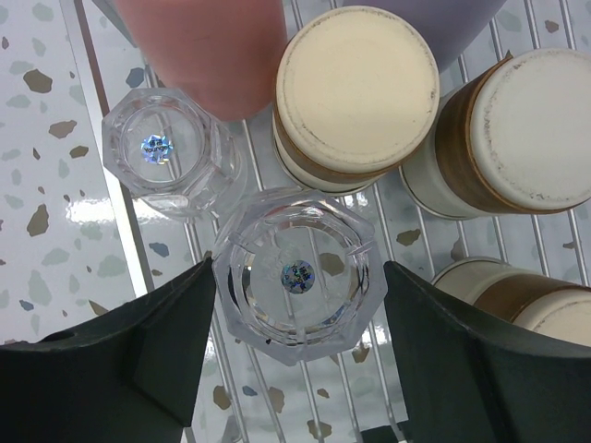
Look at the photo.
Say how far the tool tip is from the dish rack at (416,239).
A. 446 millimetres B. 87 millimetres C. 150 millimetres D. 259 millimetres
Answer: C.
